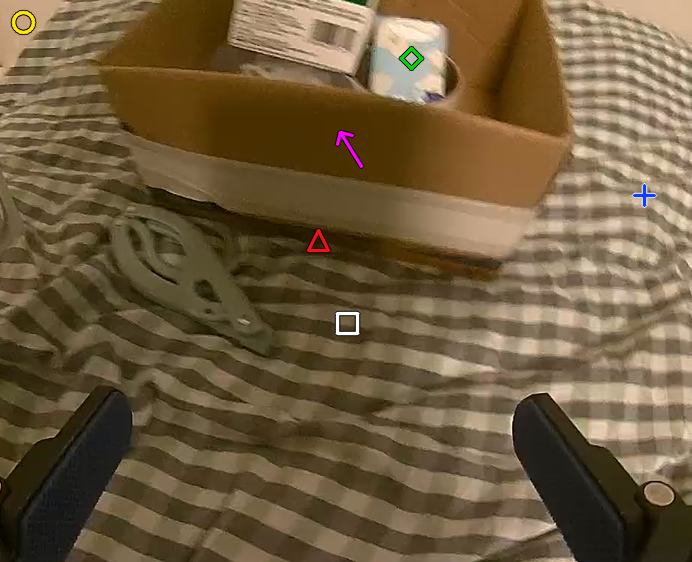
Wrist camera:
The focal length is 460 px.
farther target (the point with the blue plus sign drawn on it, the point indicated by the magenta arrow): the point with the blue plus sign drawn on it
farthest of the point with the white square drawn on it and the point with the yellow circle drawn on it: the point with the yellow circle drawn on it
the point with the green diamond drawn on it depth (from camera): 27.4 cm
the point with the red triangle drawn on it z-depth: 24.5 cm
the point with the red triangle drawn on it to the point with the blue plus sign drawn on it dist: 21.8 cm
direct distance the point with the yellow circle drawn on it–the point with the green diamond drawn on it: 61.8 cm
